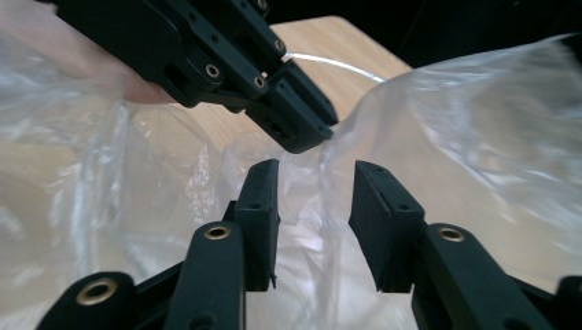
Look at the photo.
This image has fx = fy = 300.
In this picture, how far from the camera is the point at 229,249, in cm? 6.4 centimetres
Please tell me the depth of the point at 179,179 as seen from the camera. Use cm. 30.7 centimetres
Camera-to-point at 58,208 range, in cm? 27.0 centimetres
